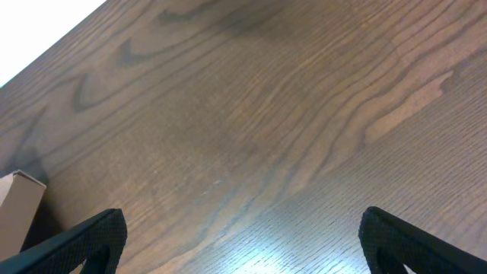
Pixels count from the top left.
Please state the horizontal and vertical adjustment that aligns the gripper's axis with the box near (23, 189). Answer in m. 0.273 to the left, then 0.116 down
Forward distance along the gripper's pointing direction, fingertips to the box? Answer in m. 0.175
